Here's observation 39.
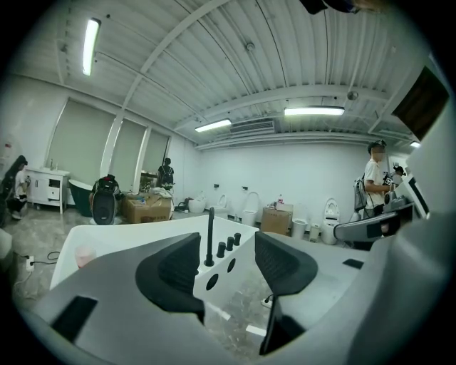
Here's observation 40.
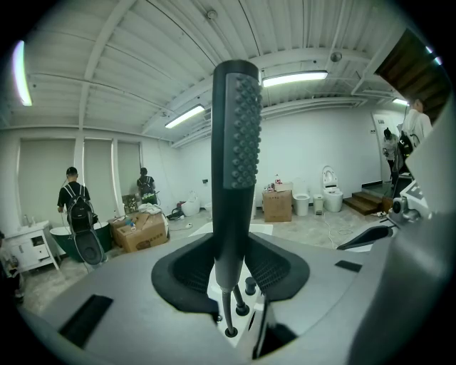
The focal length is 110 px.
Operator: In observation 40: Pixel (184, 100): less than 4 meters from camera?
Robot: yes
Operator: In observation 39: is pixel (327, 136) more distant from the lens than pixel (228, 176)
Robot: no
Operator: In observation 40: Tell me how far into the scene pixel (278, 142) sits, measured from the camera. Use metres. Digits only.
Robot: 3.69
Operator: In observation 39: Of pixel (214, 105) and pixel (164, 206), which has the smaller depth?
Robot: pixel (164, 206)
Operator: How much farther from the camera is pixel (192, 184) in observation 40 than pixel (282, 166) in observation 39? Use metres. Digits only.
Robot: 1.36
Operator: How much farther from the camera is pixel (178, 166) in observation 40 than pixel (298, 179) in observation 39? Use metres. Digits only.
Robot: 1.75
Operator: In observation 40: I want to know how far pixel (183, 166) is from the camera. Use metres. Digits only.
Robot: 5.64
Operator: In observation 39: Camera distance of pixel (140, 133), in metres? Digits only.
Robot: 3.51
